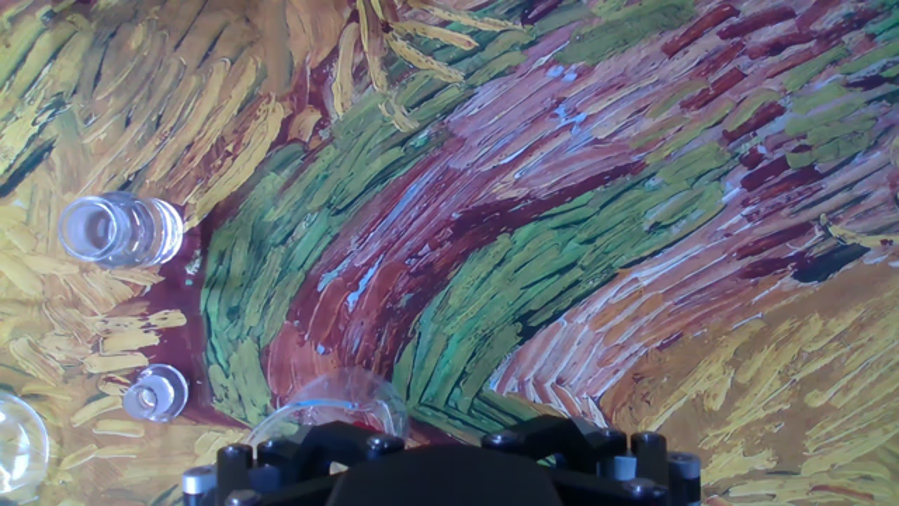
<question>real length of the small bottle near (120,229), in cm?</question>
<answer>It measures roughly 7.6 centimeters.</answer>
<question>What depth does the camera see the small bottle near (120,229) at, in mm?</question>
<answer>Estimated at 348 millimeters.</answer>
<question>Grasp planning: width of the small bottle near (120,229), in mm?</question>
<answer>My estimate is 42 millimeters.</answer>
